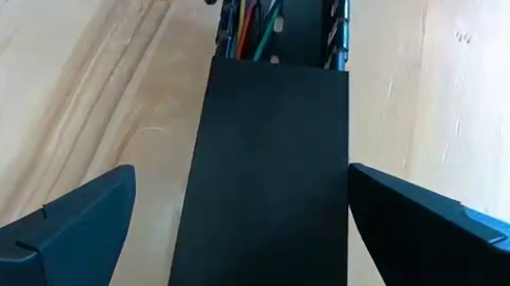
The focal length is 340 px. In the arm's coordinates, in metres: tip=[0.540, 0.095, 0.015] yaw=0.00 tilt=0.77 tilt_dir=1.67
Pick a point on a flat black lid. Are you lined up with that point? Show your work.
Flat black lid: pixel (267, 177)
Spot straight below the gripper: (254, 184)
Offset right in the picture: about 0.004 m
Offset up in the picture: about -0.001 m
Picture right, in the arm's axes = (cos(yaw), sin(yaw)) = (cos(0.00), sin(0.00)) = (1.000, 0.000)
Picture up, in the arm's axes = (-sin(yaw), cos(yaw)) = (0.000, 1.000)
Move = offset right * picture right + offset up * picture up = 0.004 * (1.000, 0.000) + (-0.001) * (0.000, 1.000) = (0.004, -0.001) m
New position = tip + move = (0.540, 0.095) + (0.004, -0.001) = (0.544, 0.094) m
Distance to move = sqrt(0.004^2 + (-0.001)^2) = 0.004 m
Lined up (within 0.02 m)? 0.004 < 0.02, so yes
